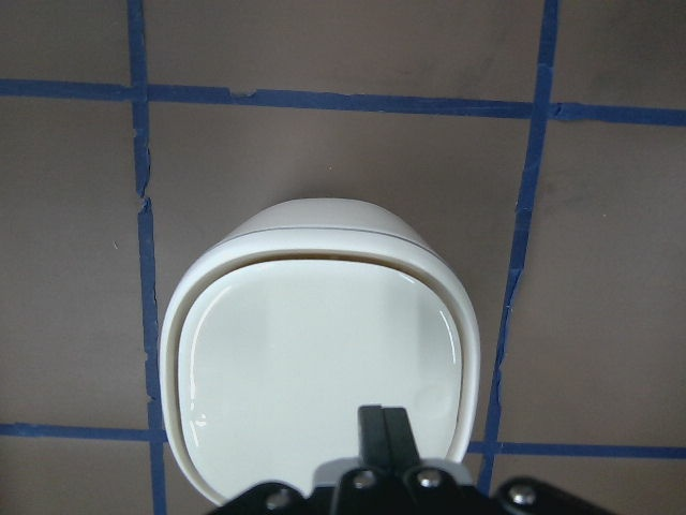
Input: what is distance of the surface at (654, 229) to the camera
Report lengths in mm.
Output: The surface at (654, 229) has a depth from the camera of 320 millimeters.
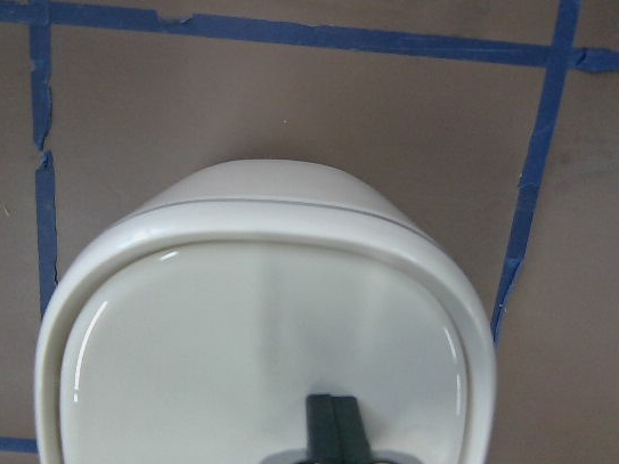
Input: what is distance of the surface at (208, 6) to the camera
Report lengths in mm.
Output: The surface at (208, 6) has a depth from the camera of 239 millimeters.
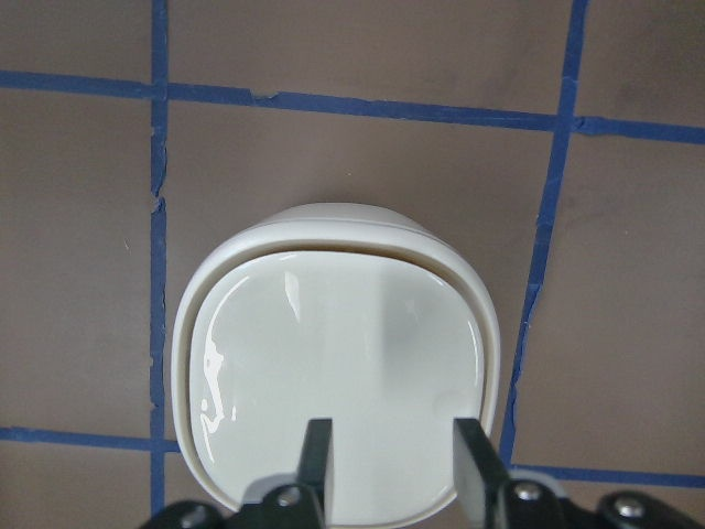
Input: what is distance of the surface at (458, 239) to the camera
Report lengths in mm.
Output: The surface at (458, 239) has a depth from the camera of 322 millimeters.
